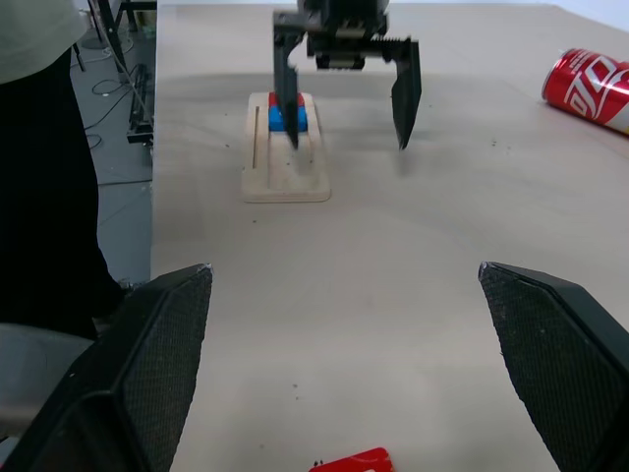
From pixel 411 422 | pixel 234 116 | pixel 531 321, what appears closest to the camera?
pixel 531 321

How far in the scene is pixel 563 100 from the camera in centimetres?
39.2

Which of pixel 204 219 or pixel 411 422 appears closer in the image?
pixel 411 422

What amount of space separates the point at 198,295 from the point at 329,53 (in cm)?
23.9

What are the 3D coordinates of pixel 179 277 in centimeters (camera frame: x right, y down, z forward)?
(-2.8, 0.9, 8.3)

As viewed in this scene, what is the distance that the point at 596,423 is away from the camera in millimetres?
61

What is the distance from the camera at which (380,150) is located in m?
0.31

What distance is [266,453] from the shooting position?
142 millimetres

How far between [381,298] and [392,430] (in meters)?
0.07

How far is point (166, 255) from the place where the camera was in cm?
21.9

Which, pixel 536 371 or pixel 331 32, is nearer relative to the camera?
pixel 536 371

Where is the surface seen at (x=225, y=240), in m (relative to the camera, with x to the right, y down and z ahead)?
(-0.049, 0.003, 0.230)

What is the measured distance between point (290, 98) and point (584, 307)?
0.21m

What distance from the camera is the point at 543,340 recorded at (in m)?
0.07

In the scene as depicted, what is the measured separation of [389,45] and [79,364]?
27.0 centimetres

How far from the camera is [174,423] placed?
0.240ft

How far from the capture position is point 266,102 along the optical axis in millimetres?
368

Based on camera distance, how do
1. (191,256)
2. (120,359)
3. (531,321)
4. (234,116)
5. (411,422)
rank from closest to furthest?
(120,359)
(531,321)
(411,422)
(191,256)
(234,116)

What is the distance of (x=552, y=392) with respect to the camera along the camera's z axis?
0.235ft

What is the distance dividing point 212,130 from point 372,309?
0.717 ft

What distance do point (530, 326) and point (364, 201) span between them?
0.19 meters

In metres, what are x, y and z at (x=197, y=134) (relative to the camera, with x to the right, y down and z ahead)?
(-0.093, -0.084, 0.323)

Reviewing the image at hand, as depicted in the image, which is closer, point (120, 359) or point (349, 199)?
point (120, 359)
